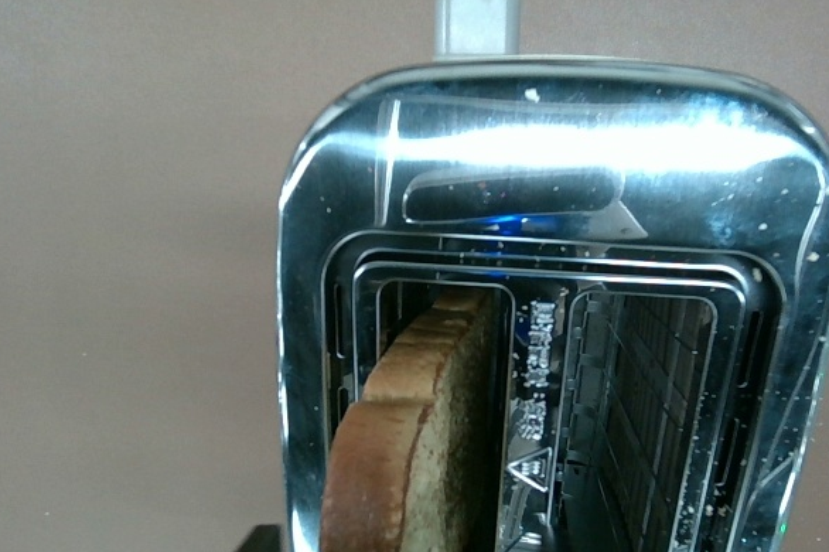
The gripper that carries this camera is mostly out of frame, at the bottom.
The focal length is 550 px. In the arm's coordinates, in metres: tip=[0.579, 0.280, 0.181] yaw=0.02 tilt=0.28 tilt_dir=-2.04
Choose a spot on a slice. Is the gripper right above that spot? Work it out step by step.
Slice: at (401, 493)
Going straight down, the gripper lands at: (410, 544)
Offset right in the image ~ 0.006 m
Offset up in the image ~ 0.040 m
Image right, in the arm's axes = (cos(yaw), sin(yaw)) = (cos(0.02), sin(0.02)) = (1.000, 0.020)
Image up, in the arm's axes = (-sin(yaw), cos(yaw)) = (-0.020, 1.000)
Move = offset right * image right + offset up * image up = 0.006 * (1.000, 0.020) + 0.040 * (-0.020, 1.000) = (0.005, 0.040) m
Target = tip + move = (0.579, 0.280) + (0.005, 0.040) = (0.584, 0.320) m
Distance to move = sqrt(0.005**2 + 0.040**2) = 0.040 m
Lined up (within 0.02 m)? 0.040 >= 0.02, so no
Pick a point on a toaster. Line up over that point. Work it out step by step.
Toaster: at (648, 214)
Going straight down, the gripper lands at: (410, 544)
Offset right in the image ~ 0.061 m
Offset up in the image ~ 0.096 m
Image right, in the arm's axes = (cos(yaw), sin(yaw)) = (cos(0.02), sin(0.02)) = (1.000, 0.020)
Image up, in the arm's axes = (-sin(yaw), cos(yaw)) = (-0.020, 1.000)
Move = offset right * image right + offset up * image up = 0.061 * (1.000, 0.020) + 0.096 * (-0.020, 1.000) = (0.059, 0.097) m
Target = tip + move = (0.579, 0.280) + (0.059, 0.097) = (0.638, 0.377) m
Distance to move = sqrt(0.059**2 + 0.097**2) = 0.114 m
Lined up to begin with (within 0.02 m)? 0.114 >= 0.02, so no
